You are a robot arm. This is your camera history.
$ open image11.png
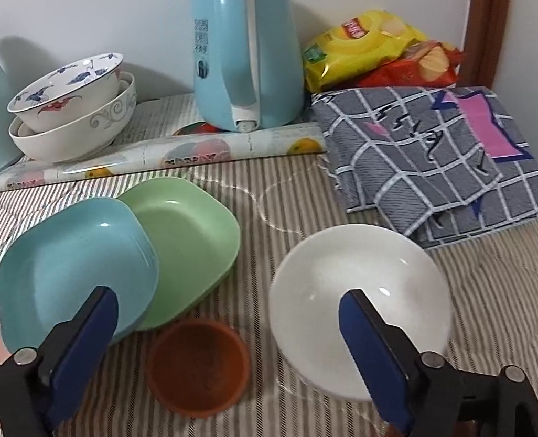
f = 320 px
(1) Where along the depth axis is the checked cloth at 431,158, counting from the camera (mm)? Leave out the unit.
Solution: 304
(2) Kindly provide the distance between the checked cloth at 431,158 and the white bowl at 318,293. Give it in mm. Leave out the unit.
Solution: 192
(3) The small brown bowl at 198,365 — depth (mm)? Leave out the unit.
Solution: 209
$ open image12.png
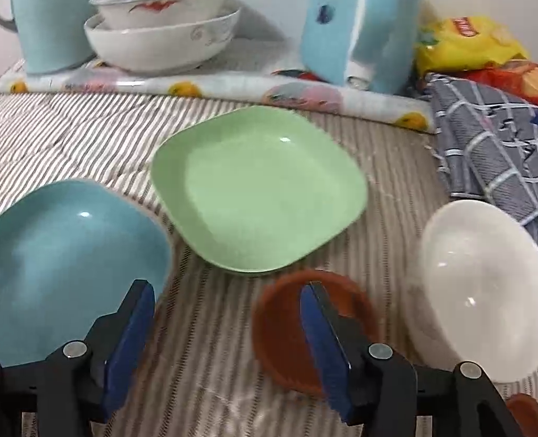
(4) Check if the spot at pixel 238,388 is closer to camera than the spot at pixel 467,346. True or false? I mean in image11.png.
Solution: True.
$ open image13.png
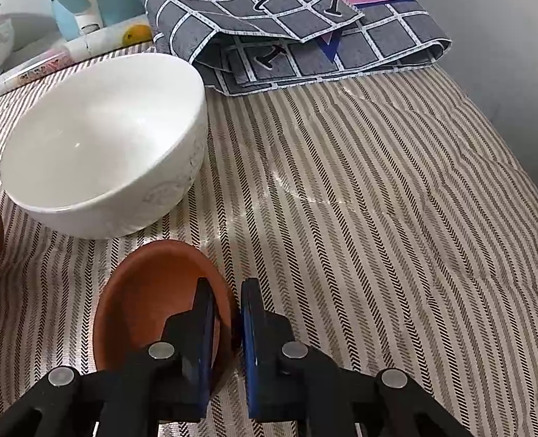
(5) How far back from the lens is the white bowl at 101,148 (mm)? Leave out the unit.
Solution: 186
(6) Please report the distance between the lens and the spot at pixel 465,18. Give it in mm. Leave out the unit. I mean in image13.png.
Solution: 310
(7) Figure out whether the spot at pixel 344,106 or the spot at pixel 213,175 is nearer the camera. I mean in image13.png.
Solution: spot at pixel 213,175
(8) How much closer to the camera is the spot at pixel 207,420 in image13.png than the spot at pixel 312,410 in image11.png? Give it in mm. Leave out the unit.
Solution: 79
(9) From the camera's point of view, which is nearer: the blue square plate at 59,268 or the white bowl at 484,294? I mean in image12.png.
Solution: blue square plate
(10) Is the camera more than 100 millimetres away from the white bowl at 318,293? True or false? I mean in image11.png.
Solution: True.
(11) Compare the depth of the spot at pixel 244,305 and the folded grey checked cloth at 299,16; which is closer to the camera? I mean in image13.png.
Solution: spot at pixel 244,305
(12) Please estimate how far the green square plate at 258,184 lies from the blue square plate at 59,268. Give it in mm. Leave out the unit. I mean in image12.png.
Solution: 164
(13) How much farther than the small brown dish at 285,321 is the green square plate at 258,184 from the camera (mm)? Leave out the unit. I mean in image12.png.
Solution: 78
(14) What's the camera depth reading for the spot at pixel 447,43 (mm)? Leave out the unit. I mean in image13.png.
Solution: 229
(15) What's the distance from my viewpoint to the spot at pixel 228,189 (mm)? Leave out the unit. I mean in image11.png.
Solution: 339
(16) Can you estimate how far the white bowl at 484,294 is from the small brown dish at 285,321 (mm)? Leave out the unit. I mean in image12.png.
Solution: 169
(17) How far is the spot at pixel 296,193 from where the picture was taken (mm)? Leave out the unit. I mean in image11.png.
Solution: 331
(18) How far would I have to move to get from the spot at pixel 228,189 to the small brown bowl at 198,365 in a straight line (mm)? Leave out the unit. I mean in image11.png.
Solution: 188
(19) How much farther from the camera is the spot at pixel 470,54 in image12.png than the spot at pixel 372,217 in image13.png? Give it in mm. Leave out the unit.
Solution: 149
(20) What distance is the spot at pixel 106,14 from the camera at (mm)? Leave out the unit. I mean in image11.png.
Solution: 368
